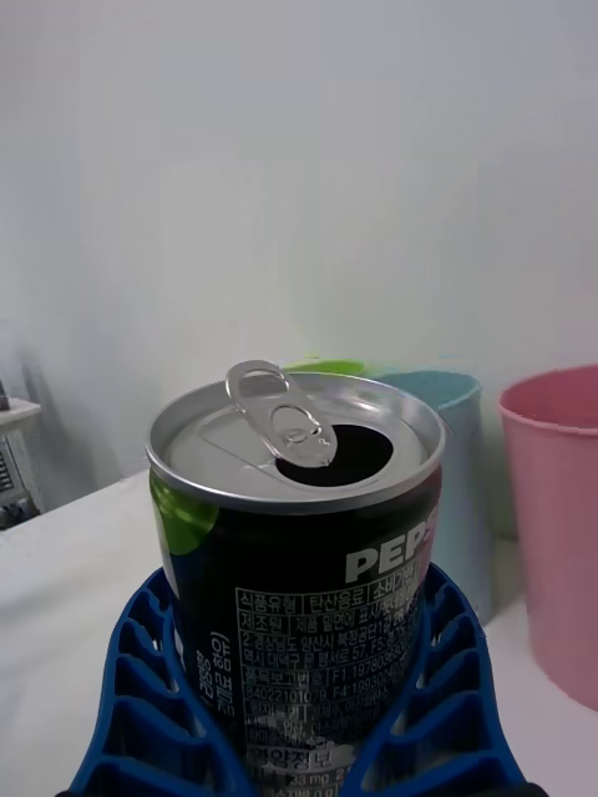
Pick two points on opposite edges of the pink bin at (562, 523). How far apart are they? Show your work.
Actual size ≈ 24.3 cm
Edges: (548, 372), (548, 678)
Apparent size = 678 - 372 = 306 px
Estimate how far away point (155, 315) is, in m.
1.016
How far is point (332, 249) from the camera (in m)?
0.626
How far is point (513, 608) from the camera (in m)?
0.459
